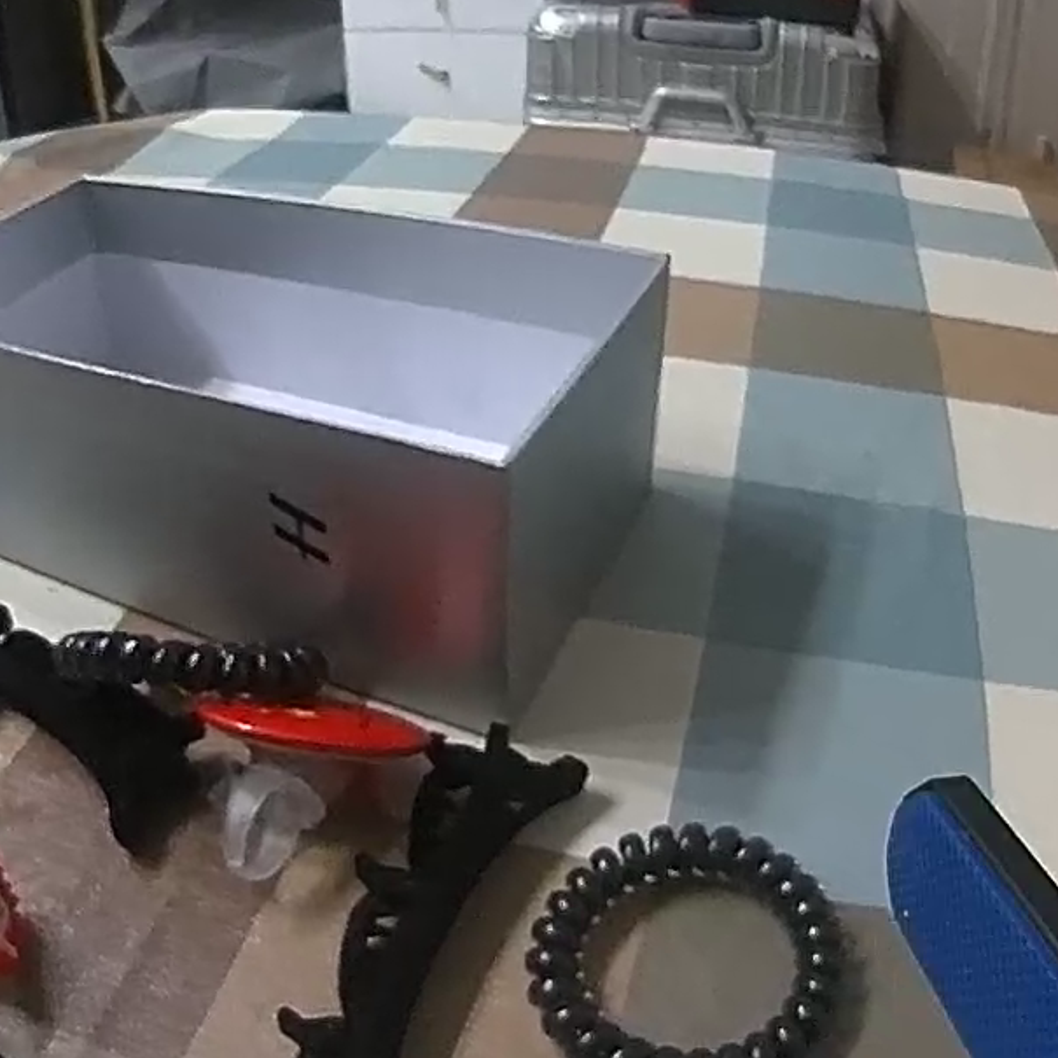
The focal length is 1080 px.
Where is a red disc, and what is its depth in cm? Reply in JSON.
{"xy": [310, 728], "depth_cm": 17.2}
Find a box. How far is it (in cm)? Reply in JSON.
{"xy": [369, 436], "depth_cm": 18.0}
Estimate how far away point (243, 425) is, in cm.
19.3
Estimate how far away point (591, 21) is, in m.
1.31
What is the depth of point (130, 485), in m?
0.22
